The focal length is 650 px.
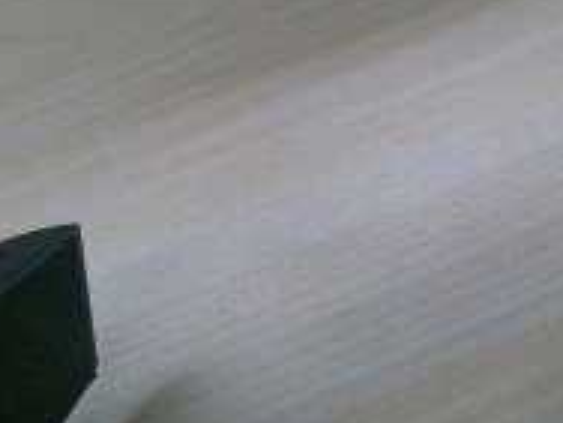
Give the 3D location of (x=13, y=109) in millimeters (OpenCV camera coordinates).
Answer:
(-72, -28, 183)

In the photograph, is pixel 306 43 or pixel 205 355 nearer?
pixel 205 355

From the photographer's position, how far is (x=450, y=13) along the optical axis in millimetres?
187

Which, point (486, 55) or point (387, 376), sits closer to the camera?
point (387, 376)

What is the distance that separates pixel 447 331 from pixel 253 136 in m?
0.070

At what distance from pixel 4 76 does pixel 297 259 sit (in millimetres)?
103

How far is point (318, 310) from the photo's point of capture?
0.142 metres

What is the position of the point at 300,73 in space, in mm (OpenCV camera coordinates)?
(6, -38, 179)

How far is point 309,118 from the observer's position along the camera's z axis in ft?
0.560

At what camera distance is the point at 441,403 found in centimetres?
12.9

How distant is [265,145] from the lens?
0.167m

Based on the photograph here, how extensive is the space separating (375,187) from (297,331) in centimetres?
4.1

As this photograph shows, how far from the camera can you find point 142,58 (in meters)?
0.188

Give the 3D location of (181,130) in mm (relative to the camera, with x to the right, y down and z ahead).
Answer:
(-26, -21, 173)

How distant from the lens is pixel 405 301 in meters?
0.141

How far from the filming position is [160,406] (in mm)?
136

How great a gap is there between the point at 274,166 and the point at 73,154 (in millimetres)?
52

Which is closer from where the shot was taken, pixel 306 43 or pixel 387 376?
pixel 387 376

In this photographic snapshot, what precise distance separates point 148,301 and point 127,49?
8.0cm

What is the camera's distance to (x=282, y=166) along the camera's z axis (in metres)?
0.163
